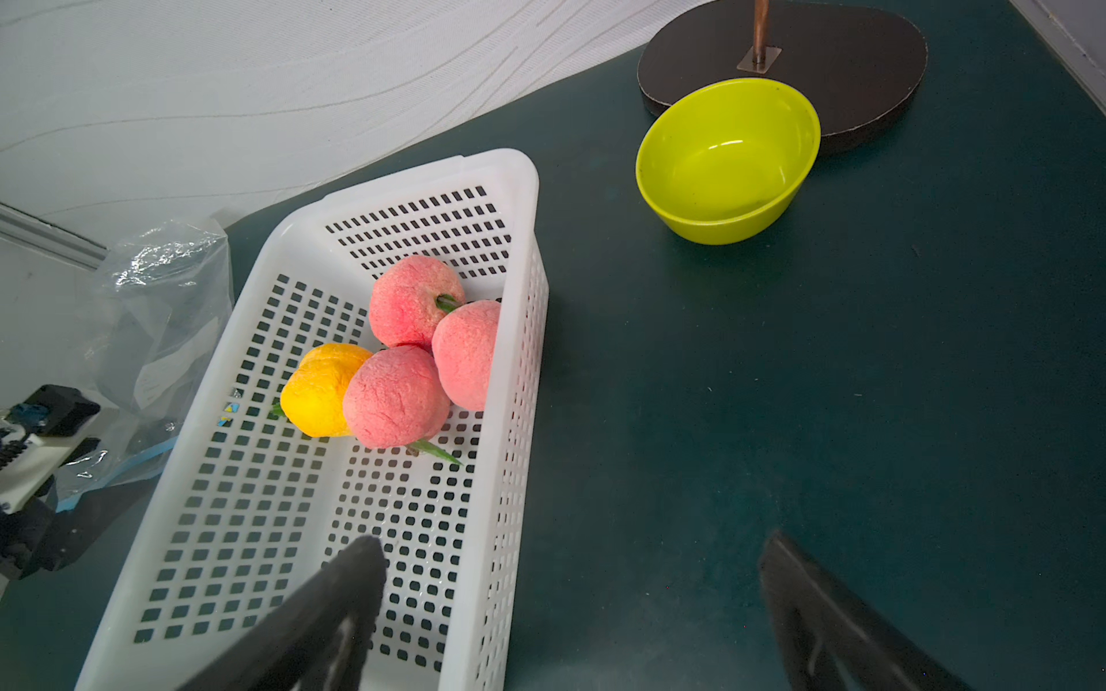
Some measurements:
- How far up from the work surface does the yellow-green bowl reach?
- 0.048 meters.
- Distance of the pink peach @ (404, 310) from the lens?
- 0.303 meters.
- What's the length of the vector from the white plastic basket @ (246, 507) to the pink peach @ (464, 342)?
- 0.223 meters.
